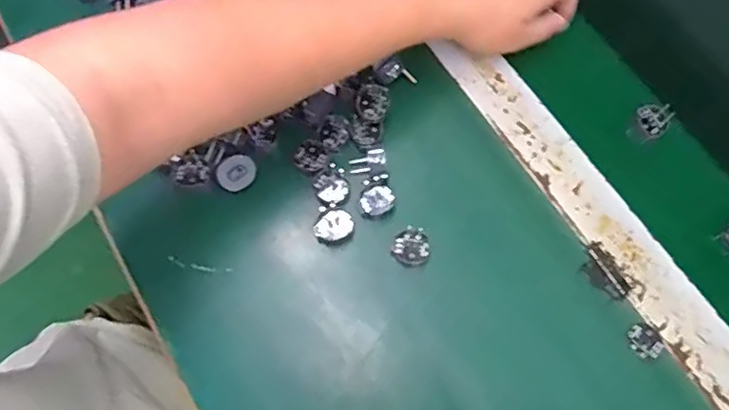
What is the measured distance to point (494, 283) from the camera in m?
0.446

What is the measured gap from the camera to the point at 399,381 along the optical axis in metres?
0.430

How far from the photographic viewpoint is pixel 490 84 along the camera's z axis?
0.494 metres

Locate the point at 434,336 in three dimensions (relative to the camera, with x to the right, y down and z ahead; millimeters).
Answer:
(53, 94, 437)

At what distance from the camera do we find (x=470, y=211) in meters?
0.461

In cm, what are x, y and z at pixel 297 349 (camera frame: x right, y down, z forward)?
(-4.6, 10.1, 43.7)

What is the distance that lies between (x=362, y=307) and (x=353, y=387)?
5.5cm

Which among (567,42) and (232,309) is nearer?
(232,309)

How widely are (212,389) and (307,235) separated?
12.3 cm

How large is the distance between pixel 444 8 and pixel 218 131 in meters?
0.180

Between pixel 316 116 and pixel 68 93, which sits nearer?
pixel 68 93

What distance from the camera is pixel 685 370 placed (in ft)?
1.385

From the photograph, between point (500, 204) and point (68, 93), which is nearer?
point (68, 93)

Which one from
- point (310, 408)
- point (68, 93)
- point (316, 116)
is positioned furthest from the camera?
point (316, 116)

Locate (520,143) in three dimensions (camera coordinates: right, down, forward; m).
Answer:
(0.130, -0.051, 0.478)

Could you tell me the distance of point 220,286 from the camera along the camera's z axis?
0.448 m

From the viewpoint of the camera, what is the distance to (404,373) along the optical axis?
0.432m

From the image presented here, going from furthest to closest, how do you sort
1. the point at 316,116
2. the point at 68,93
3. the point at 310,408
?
the point at 316,116
the point at 310,408
the point at 68,93

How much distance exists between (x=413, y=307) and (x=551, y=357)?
10.5cm

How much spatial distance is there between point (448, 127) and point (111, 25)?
264 mm

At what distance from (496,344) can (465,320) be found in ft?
0.092

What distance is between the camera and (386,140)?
47.4 centimetres

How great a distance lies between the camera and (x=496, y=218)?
459mm
